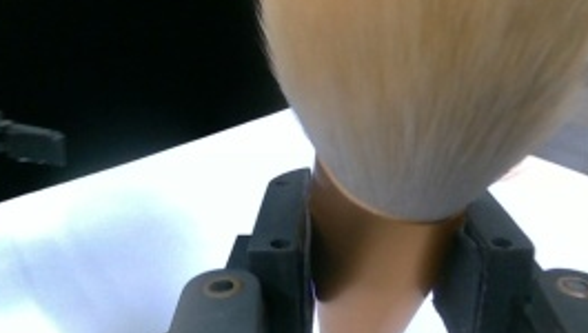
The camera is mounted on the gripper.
The scene depth at the spot at x=453, y=147 is 0.064 m.
The depth of the spot at x=156, y=200 is 0.474 m.
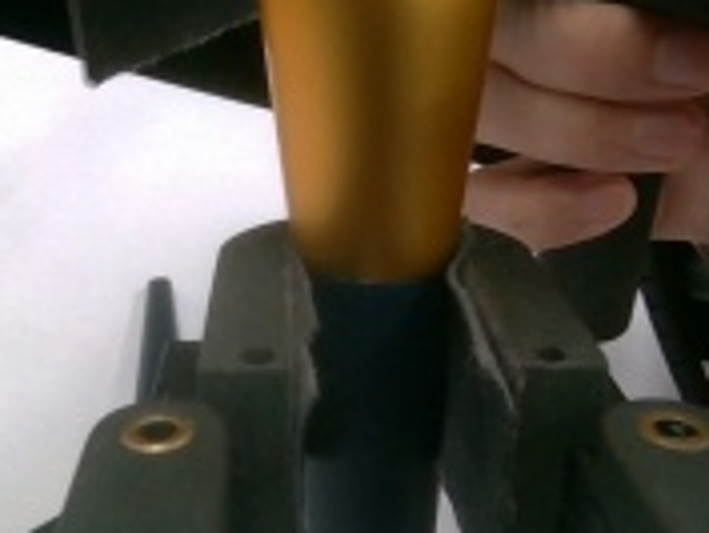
The scene depth at the spot at x=674, y=366 is 0.381 m.
The depth of the spot at x=630, y=378 is 0.363 m.
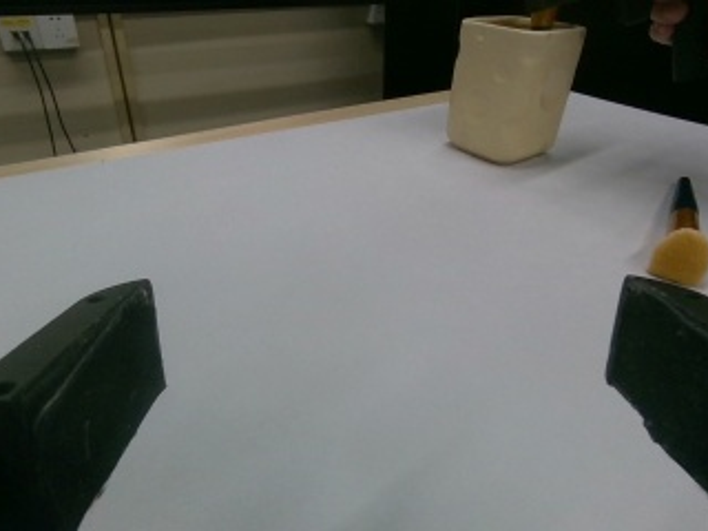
The scene depth at the spot at x=147, y=271 is 0.269 m.
The depth of the spot at x=195, y=313 is 0.241 m.
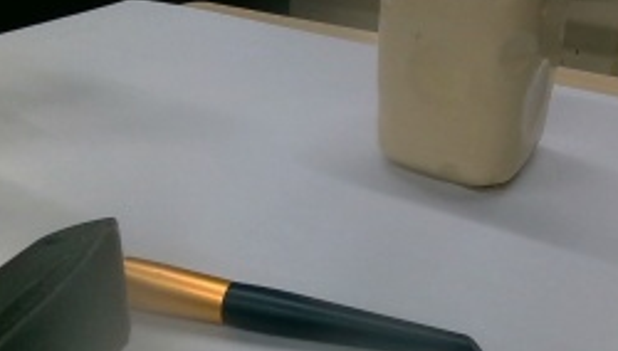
The scene depth at the spot at x=574, y=253 is 0.236 m.
The depth of the spot at x=557, y=317 is 0.203 m.
